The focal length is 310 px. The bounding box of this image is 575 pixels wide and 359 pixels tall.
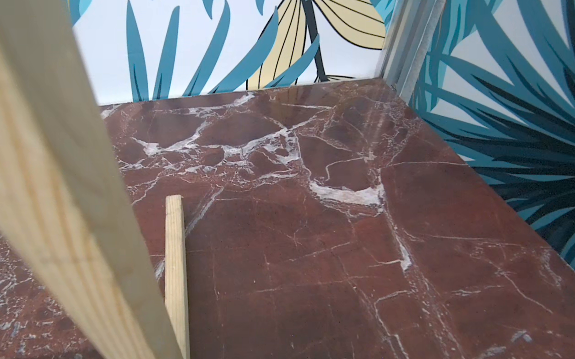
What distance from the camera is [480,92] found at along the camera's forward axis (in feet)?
1.298

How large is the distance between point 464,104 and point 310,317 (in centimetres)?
32.5

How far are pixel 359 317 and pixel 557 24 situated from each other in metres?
0.290

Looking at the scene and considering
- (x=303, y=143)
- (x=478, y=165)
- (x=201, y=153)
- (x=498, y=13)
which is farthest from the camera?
(x=478, y=165)

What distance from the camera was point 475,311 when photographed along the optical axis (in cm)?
22.6

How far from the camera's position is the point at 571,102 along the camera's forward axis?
316mm

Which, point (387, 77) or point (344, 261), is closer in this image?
point (344, 261)

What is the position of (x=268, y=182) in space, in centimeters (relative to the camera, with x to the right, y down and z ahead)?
(-2.1, 0.3, 29.2)

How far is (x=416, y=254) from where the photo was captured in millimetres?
254

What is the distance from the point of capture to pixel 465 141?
41.8cm

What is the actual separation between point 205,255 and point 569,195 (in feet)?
1.038

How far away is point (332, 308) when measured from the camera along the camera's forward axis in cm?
21.0

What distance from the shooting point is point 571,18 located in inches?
12.30

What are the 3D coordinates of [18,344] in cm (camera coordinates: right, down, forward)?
(-16.9, 9.7, 15.8)

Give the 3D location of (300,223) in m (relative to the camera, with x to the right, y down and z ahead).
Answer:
(0.008, 0.035, 0.261)

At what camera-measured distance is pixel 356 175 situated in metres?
0.313

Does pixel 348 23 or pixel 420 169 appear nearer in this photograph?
pixel 420 169

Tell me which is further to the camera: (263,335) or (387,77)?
(387,77)

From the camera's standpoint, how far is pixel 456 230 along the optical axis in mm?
277

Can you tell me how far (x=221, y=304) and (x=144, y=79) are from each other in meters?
0.320

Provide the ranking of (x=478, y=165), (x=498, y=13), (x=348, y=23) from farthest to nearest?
1. (x=348, y=23)
2. (x=478, y=165)
3. (x=498, y=13)

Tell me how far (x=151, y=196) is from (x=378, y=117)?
270 mm

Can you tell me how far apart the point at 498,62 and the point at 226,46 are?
296mm
